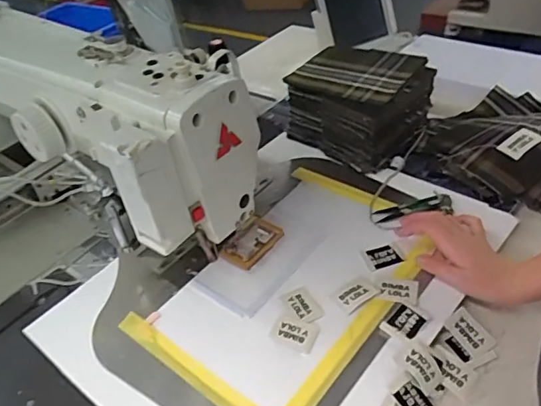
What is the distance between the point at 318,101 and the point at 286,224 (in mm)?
199

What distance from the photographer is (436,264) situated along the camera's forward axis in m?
0.591

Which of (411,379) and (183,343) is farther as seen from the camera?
(183,343)

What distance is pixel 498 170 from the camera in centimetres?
72.0

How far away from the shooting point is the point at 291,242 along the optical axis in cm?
67.8

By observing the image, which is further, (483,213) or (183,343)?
(483,213)

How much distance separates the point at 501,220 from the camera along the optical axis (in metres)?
0.671

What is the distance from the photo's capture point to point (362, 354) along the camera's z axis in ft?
1.779

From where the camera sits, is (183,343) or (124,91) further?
(183,343)

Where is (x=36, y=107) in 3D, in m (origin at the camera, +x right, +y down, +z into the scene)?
(-0.270, -0.110, 0.575)

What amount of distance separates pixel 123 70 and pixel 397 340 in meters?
0.408

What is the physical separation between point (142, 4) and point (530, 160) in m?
0.960

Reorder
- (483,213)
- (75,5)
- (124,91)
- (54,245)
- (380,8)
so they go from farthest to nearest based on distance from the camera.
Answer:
(75,5)
(380,8)
(54,245)
(483,213)
(124,91)

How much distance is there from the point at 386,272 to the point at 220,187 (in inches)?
9.05

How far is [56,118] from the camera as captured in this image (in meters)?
0.574

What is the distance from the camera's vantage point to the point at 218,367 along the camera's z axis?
54.1cm

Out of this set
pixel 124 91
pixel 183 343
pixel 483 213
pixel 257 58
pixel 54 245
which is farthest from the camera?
pixel 257 58

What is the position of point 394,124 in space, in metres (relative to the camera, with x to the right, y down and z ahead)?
(0.180, -0.115, 0.750)

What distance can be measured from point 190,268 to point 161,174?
0.216m

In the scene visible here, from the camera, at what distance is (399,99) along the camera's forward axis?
28.75 inches

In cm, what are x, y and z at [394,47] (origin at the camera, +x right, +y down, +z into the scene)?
(26.3, -33.1, 109.3)

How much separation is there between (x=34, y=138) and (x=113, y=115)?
13.7cm

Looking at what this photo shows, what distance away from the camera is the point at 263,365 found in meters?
0.539
